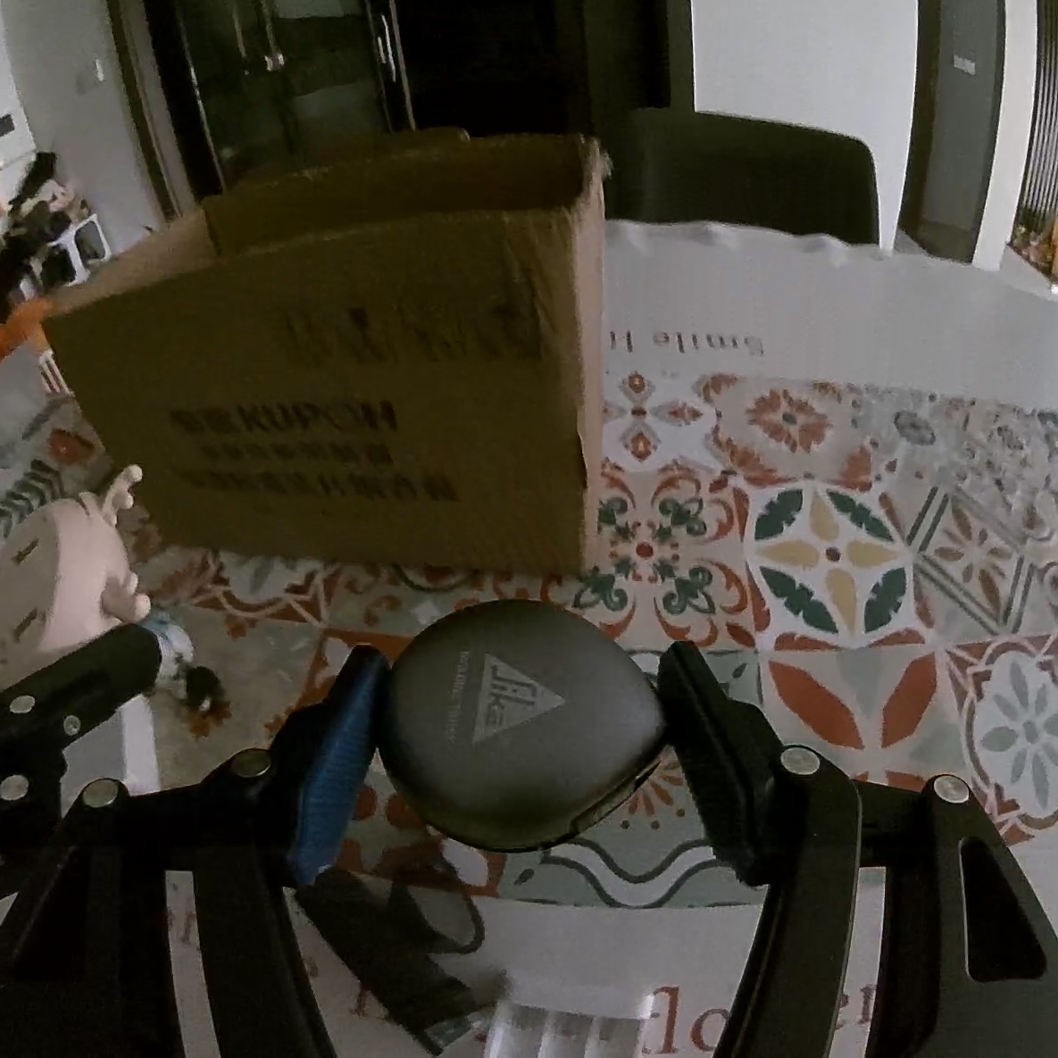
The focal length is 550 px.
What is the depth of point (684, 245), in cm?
47.1
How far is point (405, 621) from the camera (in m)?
0.227
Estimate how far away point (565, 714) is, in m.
0.094
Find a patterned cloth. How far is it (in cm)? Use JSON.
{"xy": [987, 592], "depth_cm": 19.6}
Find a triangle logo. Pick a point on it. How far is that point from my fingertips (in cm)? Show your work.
Where the fingertips would meet: pixel (525, 664), depth ≈ 12.9 cm
Triangle logo: pixel (511, 697), depth ≈ 9.7 cm
Ahead = object depth - fingertip depth = 9.7 - 12.9 = -3.2 cm
Right of the fingertips ≈ -0.3 cm
Down from the fingertips ≈ -0.3 cm
Straight-line distance = √(ahead² + right² + down²) = √((-3.2)² + (-0.3)² + (-0.3)²) = 3.2 cm
